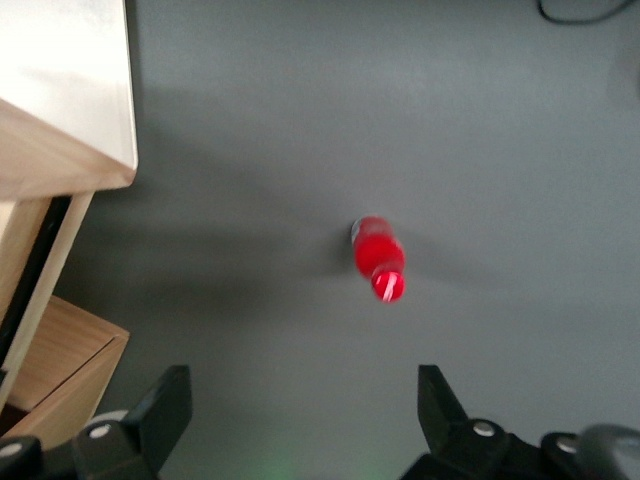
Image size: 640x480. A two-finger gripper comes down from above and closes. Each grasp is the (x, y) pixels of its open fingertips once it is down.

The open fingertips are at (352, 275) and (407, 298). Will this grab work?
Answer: Yes

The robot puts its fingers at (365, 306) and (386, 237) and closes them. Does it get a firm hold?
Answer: Yes

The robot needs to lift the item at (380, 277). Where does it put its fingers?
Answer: [[357, 279], [410, 259]]

